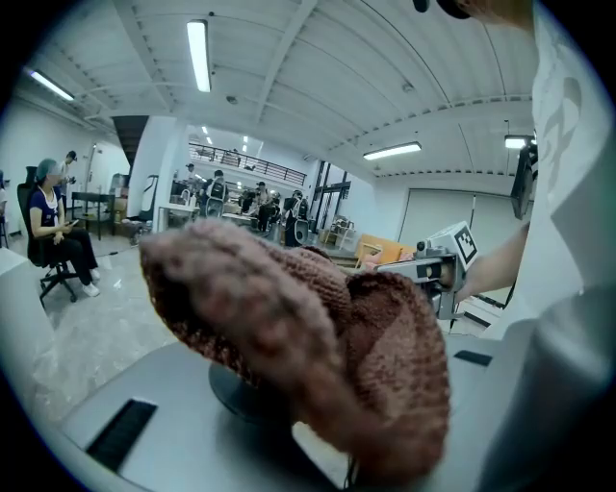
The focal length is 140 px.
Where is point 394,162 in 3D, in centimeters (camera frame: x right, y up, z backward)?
(208.3, 207.2, -308.8)

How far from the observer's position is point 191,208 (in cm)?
233.1

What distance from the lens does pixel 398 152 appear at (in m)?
2.057

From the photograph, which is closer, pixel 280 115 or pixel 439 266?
pixel 439 266

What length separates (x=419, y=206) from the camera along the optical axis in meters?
3.295

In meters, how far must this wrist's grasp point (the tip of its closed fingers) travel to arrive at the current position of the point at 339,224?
4.973

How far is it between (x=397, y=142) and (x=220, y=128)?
3843mm

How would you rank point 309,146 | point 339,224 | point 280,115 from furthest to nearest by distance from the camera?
point 339,224
point 309,146
point 280,115

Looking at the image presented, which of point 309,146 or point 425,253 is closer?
point 425,253

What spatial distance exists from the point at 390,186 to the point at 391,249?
90.12 inches

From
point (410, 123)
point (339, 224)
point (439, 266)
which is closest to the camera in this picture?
point (439, 266)

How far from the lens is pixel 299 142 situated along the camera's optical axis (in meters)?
3.041

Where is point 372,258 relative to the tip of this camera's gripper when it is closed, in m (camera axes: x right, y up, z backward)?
(1.310, -0.223, -2.853)

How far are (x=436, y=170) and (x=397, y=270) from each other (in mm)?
4183

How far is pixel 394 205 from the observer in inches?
151.01

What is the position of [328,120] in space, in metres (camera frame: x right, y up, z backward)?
(0.321, 2.281, -2.174)

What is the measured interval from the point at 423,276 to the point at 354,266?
3826 millimetres

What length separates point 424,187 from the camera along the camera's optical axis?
3047 millimetres

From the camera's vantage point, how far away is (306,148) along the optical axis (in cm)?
316.8

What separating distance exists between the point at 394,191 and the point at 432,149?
6.177 feet

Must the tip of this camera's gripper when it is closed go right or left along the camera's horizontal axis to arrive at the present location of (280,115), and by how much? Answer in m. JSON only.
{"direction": "left", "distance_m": 0.589}

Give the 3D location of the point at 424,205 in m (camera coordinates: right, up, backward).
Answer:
(2.952, 1.040, -3.154)

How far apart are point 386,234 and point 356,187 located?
7.277 ft

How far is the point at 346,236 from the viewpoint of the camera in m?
4.788

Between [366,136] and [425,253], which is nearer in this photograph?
[425,253]

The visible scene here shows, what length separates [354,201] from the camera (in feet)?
16.904
